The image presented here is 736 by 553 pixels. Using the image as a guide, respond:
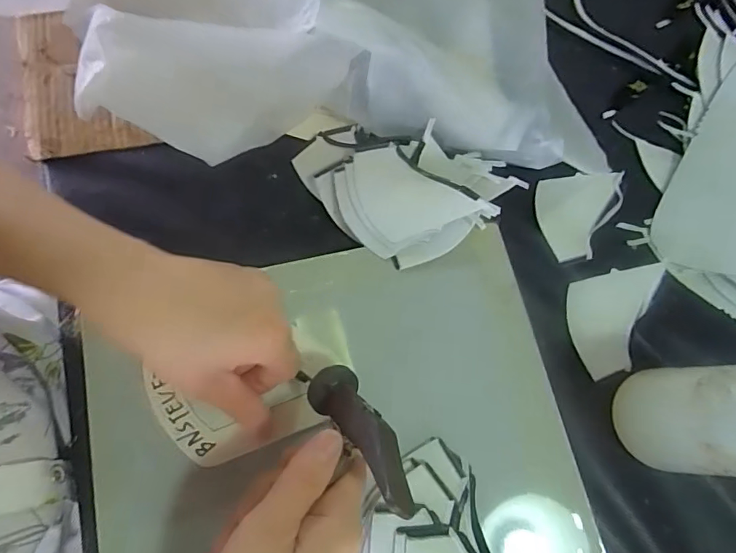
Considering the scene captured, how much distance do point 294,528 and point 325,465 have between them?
0.030 metres

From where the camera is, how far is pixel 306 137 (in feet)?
1.217

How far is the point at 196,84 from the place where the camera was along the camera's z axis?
0.308 meters

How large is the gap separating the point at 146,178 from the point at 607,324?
0.354 meters

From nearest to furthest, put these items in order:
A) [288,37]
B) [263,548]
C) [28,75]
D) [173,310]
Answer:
[263,548] → [173,310] → [288,37] → [28,75]

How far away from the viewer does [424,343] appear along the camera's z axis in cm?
33.4

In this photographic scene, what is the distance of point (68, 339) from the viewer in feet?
1.039

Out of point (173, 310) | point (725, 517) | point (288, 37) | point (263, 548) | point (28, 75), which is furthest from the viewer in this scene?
point (28, 75)

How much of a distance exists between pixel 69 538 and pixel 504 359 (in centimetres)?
32.3

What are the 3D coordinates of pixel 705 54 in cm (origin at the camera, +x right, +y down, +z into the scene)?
(28.3, -18.6, 39.7)

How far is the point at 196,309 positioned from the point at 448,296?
171 mm

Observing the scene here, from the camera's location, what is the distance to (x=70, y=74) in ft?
1.225

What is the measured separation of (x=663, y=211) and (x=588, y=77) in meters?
0.132

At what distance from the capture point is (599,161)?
1.256 feet

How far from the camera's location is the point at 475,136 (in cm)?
33.1

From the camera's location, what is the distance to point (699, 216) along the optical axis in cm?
36.6

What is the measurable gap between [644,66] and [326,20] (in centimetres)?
29.1

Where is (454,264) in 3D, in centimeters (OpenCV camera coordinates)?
(6.0, -0.9, 32.9)

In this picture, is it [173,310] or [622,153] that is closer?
[173,310]

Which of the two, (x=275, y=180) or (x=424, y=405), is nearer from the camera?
(x=424, y=405)

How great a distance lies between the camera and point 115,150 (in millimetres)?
355

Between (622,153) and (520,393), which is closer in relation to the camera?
(520,393)

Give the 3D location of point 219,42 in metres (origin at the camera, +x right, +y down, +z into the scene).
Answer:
(-0.090, -0.142, 0.287)
